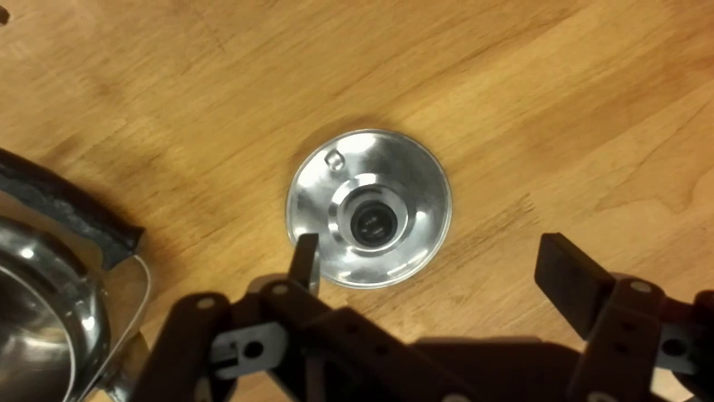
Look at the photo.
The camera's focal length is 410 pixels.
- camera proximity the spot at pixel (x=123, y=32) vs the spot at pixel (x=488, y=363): The spot at pixel (x=488, y=363)
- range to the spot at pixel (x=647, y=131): 24.8 centimeters
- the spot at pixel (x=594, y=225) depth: 26.2 centimeters
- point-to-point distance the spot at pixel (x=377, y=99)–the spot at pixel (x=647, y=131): 16.6 centimeters
